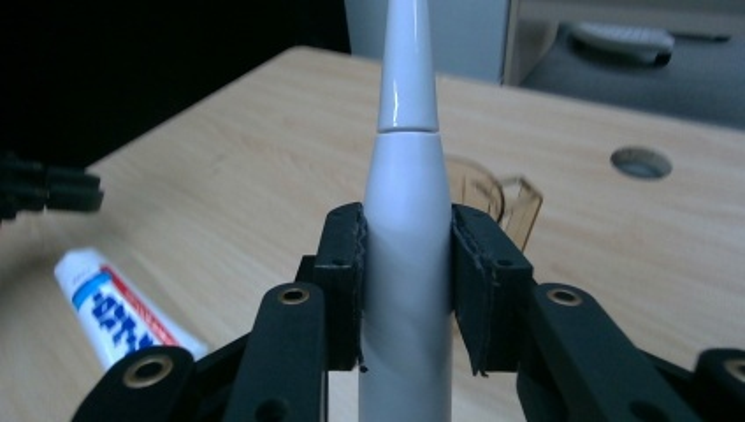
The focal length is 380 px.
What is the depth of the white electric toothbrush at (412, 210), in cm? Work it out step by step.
Physical size ≈ 2.1 cm
Endpoints: (364, 210), (450, 210)
Size in pixels = 450 - 364 = 86 px
Depth = focal length * physical size / size in pixels = 380 * 2.1 / 86 = 9.3 cm
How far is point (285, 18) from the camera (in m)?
1.512
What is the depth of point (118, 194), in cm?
43.5
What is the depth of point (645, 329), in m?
0.246
